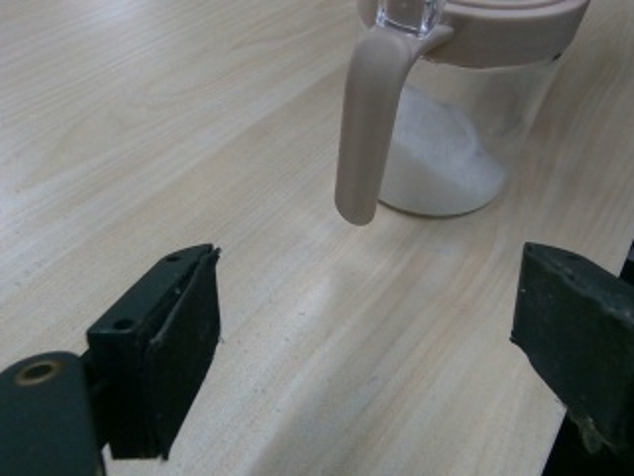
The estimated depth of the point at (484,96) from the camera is 0.155 m.
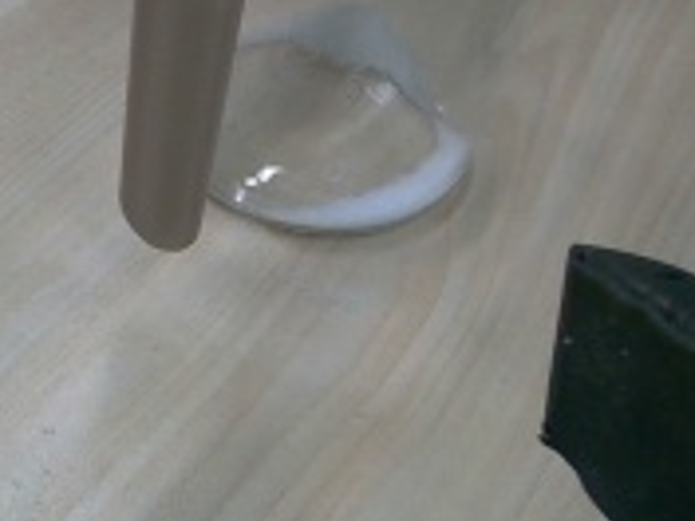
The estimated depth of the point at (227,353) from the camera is 0.179 m.
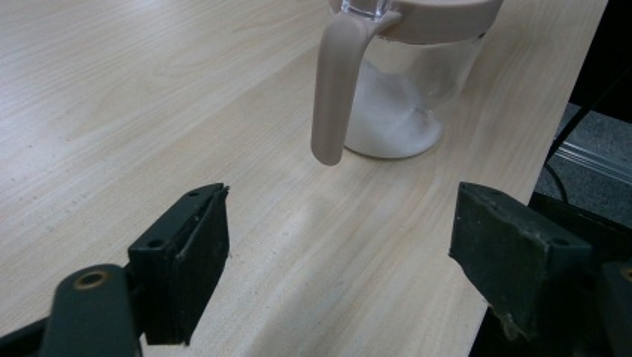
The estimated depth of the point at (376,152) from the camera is 0.197 m.
